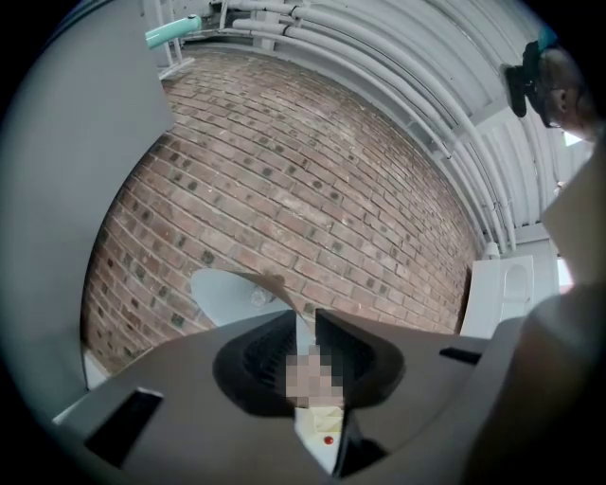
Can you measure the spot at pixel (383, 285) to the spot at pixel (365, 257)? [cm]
approx. 15.6 centimetres
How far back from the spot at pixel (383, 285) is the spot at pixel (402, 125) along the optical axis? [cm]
approx. 27.9 centimetres
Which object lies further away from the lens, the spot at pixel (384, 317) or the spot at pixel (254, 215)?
the spot at pixel (384, 317)
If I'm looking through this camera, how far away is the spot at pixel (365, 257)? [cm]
approx. 53.8 centimetres
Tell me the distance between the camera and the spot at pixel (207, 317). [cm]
approx. 35.8 centimetres
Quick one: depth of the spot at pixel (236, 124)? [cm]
approx. 46.0 centimetres
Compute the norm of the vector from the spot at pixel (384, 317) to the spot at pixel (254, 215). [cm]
approx. 66.4 centimetres
